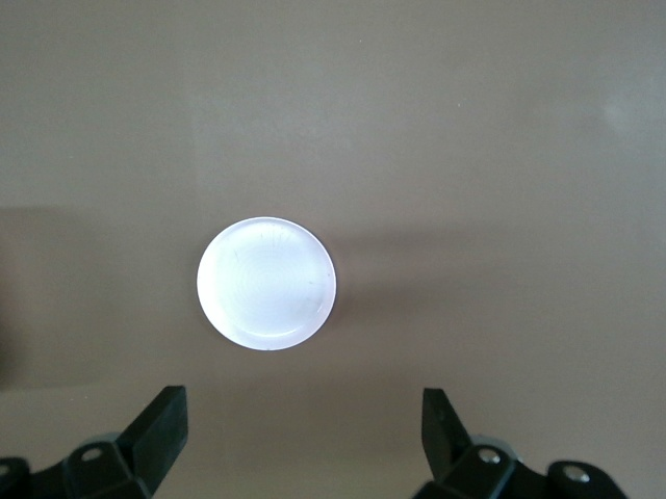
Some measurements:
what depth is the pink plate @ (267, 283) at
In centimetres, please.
55.4 cm

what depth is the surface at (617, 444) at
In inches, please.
24.3 in

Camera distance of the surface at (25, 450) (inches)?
23.3 in

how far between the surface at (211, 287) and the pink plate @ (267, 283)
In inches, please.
3.0 in

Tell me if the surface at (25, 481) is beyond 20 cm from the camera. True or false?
false

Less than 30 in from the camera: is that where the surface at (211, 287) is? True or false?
true

